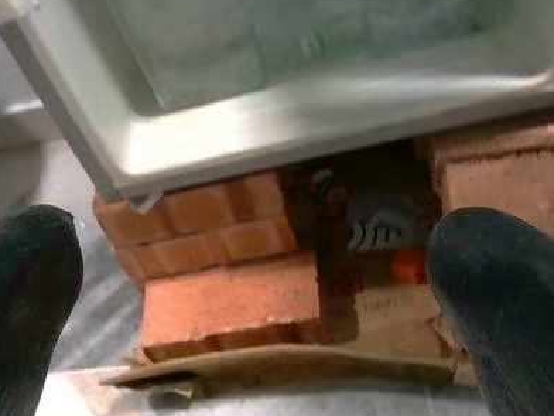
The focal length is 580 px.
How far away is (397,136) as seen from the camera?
532 millimetres

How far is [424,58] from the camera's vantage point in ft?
1.826

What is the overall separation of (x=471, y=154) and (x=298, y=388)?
306 mm

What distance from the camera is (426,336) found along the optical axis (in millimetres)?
633

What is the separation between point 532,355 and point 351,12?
1.671 feet

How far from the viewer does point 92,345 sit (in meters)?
0.737

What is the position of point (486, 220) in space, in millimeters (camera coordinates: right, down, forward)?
(32, 2, 92)

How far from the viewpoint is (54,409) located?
0.688m

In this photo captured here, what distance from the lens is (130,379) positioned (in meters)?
0.628

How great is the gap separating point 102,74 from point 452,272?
0.506 meters

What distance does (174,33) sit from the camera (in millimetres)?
539

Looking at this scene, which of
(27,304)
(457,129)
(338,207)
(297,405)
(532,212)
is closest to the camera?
(27,304)

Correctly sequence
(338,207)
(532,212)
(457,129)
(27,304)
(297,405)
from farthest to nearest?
(338,207) > (297,405) > (457,129) > (532,212) > (27,304)

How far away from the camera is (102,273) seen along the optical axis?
0.815 meters

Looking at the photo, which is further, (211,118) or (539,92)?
(211,118)

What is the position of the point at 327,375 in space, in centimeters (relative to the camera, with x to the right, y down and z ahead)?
(5.3, 18.3, 63.5)

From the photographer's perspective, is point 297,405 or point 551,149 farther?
point 297,405

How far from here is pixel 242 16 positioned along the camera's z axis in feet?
1.754

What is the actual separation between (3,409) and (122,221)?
0.564 meters

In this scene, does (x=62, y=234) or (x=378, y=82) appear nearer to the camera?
(x=62, y=234)

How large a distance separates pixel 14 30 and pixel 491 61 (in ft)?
1.331

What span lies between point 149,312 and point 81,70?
30.0 centimetres

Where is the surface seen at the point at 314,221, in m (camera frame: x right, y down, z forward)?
(0.044, 0.017, 0.718)
